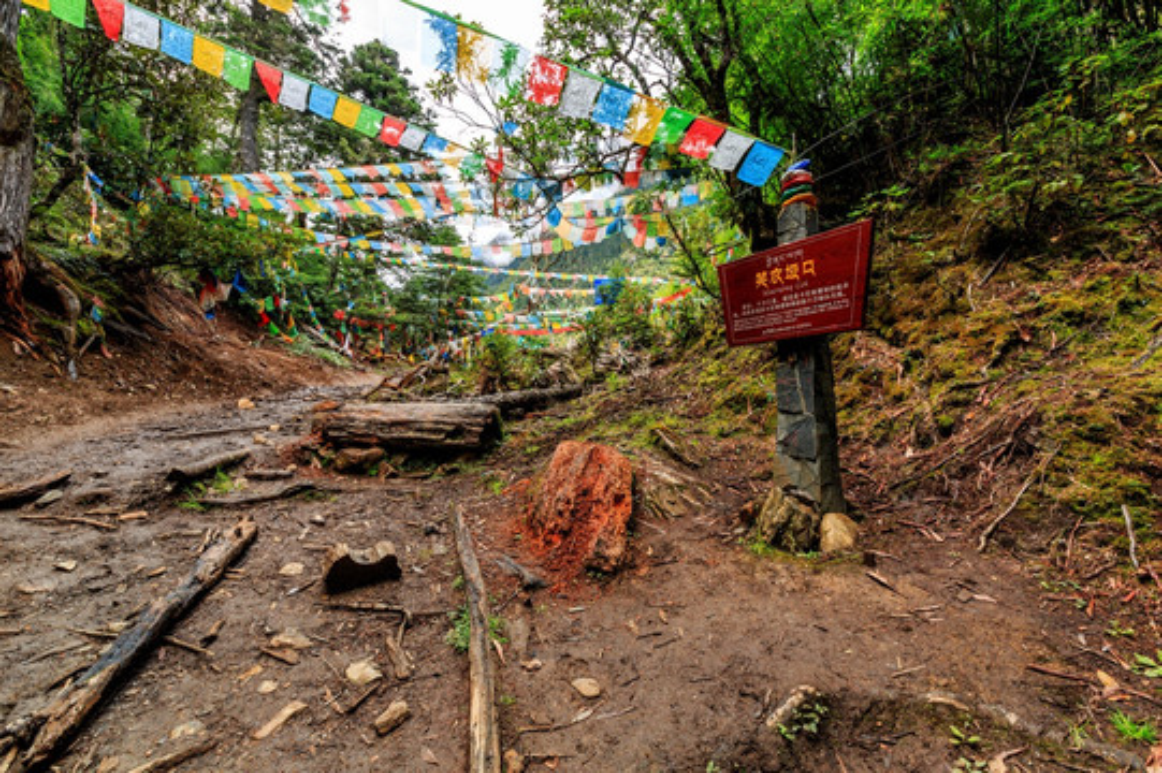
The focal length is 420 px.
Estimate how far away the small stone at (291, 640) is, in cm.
244.5
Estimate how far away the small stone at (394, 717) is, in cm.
194.9
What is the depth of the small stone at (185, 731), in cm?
183.4
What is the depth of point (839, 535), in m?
3.102
